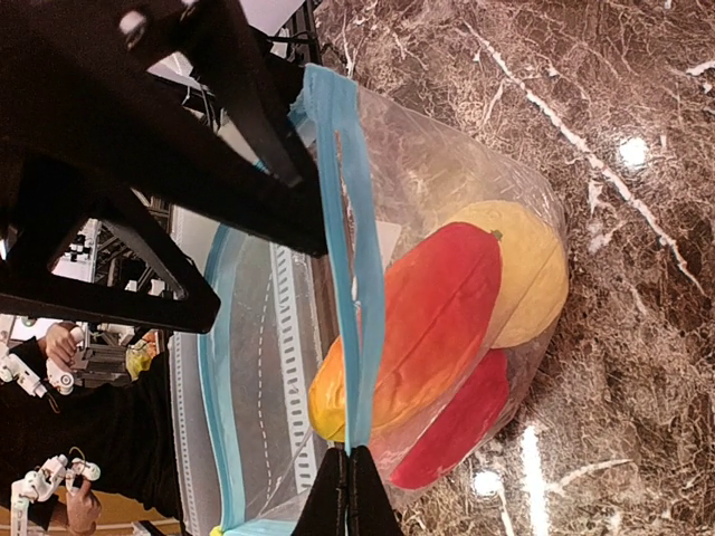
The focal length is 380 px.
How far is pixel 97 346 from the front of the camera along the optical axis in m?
2.693

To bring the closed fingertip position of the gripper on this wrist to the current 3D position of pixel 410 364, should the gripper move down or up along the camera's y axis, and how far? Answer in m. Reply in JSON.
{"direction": "up", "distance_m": 0.019}

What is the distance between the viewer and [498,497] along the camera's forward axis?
0.202 metres

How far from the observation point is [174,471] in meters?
0.793

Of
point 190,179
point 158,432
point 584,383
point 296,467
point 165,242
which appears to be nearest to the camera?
point 190,179

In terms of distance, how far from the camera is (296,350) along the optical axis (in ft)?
1.242

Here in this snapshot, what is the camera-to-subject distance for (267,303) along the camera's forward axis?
1.420 feet

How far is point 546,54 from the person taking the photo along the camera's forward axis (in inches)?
8.63

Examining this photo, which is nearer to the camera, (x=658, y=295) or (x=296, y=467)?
(x=658, y=295)

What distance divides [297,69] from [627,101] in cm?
37.3

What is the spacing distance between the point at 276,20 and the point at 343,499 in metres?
0.689

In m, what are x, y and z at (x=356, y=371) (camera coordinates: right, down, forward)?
(0.002, 0.025, 0.089)

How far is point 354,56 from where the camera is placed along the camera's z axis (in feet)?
1.277

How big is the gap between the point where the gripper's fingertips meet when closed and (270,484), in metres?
0.353

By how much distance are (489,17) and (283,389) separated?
1.333 ft

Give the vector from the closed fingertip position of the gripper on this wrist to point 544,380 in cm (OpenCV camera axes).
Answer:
(11.6, 1.4, 10.5)

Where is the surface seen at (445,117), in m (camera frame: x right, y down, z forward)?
(0.079, -0.121, 0.284)

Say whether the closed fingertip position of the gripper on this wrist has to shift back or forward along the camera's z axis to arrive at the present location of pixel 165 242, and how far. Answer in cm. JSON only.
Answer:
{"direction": "forward", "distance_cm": 3.4}

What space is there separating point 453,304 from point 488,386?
6.2 centimetres

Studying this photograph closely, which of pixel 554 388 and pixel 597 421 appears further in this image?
pixel 554 388

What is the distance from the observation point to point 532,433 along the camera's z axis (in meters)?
0.197

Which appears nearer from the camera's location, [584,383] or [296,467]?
[584,383]

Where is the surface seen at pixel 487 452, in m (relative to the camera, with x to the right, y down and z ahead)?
(0.090, 0.118, 0.216)

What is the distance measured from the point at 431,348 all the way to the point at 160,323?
0.301 feet

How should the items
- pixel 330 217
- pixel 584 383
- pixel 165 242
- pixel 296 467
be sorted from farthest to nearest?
pixel 296 467
pixel 584 383
pixel 165 242
pixel 330 217

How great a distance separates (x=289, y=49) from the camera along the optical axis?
487mm

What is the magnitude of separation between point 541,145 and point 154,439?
1025mm
